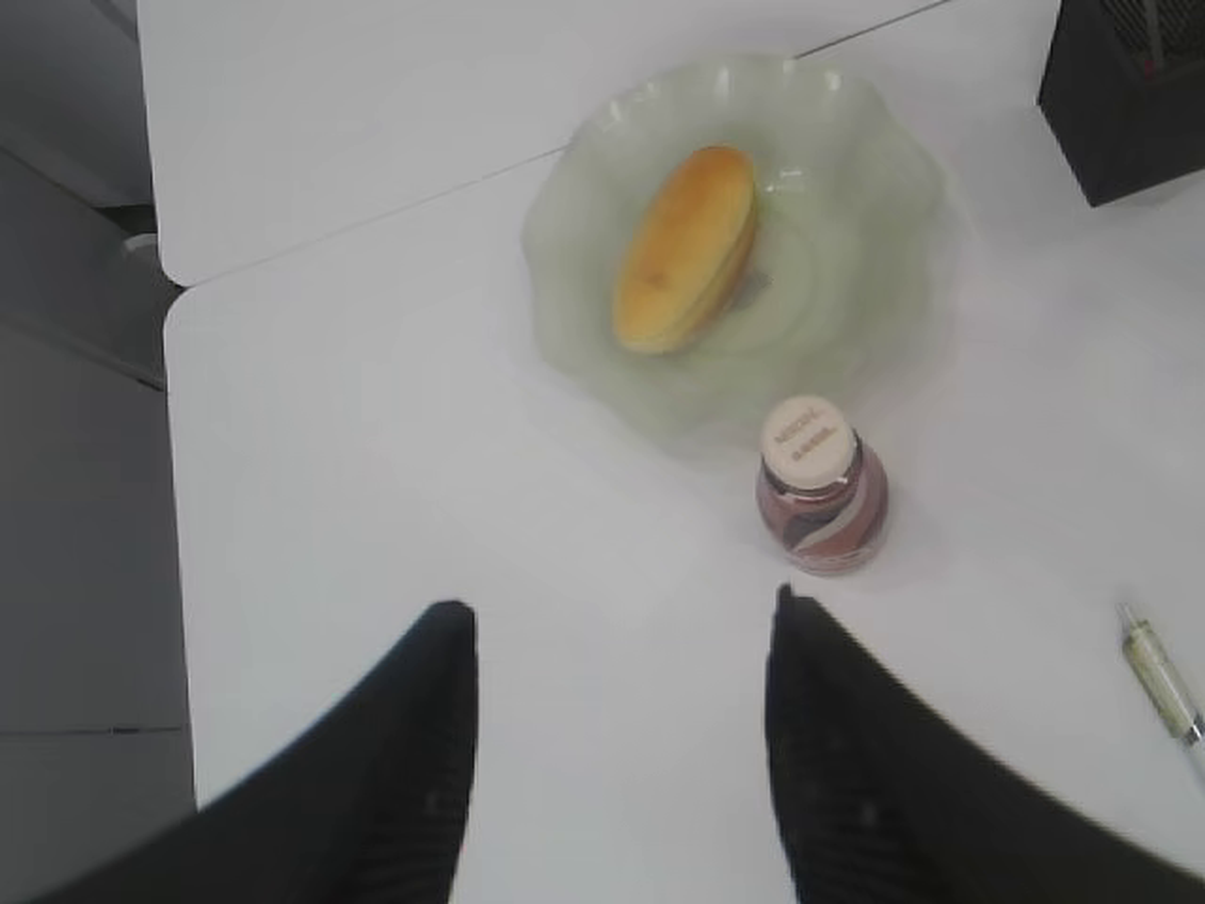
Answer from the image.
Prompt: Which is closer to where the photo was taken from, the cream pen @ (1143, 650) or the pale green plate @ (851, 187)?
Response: cream pen

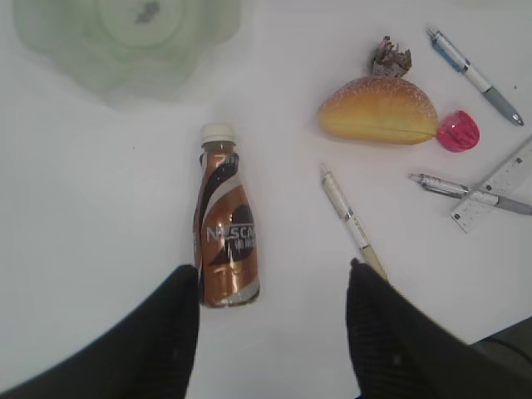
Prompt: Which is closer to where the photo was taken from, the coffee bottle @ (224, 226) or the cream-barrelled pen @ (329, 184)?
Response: coffee bottle

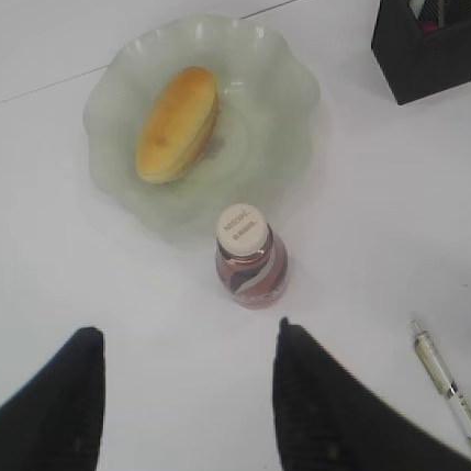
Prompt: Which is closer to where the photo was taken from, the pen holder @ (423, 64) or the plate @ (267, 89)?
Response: pen holder

